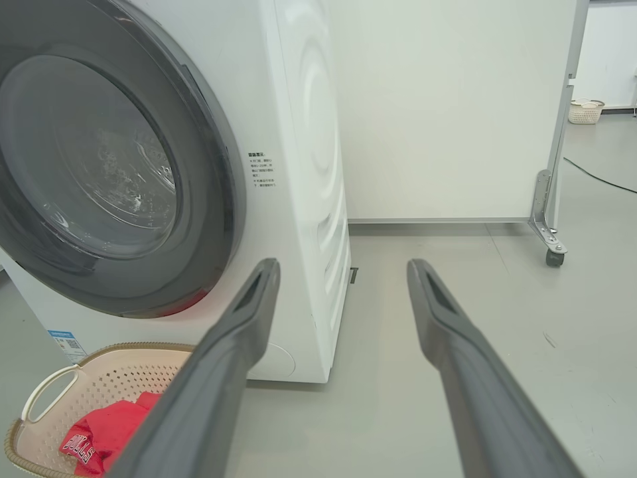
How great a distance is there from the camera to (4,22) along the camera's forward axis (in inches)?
13.94

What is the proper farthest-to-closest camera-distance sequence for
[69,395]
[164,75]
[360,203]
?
[360,203], [69,395], [164,75]

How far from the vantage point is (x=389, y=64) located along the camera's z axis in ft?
2.88

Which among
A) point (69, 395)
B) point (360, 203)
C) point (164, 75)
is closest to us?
point (164, 75)

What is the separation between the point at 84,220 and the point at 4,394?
1.778 feet

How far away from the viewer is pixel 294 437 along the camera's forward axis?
541 mm

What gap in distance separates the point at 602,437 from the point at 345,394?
425 millimetres

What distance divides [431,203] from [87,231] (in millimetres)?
897

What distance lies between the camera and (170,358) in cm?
58.7

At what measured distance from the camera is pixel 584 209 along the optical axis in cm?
116.3

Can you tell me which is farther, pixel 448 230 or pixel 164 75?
pixel 448 230

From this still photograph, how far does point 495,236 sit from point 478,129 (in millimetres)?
374

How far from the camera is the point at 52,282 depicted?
54.9 centimetres

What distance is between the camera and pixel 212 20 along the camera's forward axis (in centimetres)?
36.2

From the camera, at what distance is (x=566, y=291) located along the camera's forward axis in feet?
2.56

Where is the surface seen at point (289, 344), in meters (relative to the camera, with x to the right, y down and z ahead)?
(-0.053, 0.188, 0.568)

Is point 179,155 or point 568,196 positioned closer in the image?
point 179,155

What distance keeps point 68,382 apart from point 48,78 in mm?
483

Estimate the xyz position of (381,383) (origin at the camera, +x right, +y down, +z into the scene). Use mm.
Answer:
(122, 285, 618)

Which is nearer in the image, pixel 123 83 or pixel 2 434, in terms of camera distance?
pixel 123 83

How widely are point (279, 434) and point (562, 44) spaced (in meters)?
1.04

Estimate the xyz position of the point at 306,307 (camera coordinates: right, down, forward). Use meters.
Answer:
(-0.020, 0.110, 0.520)

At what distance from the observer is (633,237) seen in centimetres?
95.2
